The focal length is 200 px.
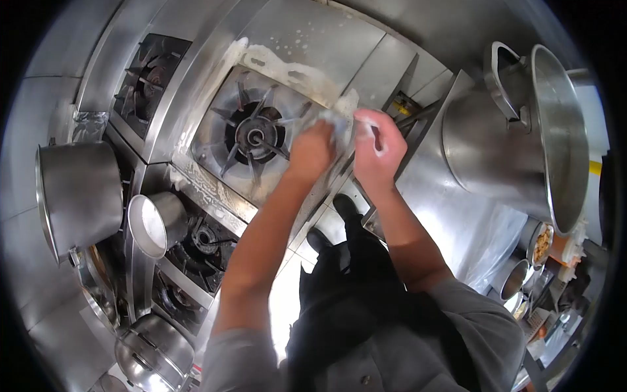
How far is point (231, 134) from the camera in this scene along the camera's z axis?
54.0cm

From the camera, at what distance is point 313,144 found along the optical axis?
0.37m

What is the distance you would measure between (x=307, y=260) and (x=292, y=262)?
10.2 centimetres

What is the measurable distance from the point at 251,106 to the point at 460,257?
0.68 meters

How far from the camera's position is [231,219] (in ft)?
1.75

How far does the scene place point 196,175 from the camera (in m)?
0.52

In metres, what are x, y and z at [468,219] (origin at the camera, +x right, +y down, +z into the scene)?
(0.358, 0.050, 0.366)

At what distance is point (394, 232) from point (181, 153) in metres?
0.60

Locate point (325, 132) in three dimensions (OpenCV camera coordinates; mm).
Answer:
(24, -123, 378)

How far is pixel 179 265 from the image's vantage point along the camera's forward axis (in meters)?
0.58

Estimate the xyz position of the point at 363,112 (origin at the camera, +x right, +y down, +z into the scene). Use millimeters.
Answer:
(63, -105, 236)

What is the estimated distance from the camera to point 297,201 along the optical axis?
1.219 feet

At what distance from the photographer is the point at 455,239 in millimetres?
378

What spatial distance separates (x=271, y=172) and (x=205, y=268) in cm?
42.5

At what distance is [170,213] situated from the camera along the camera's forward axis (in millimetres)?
474

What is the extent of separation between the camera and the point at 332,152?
406 mm
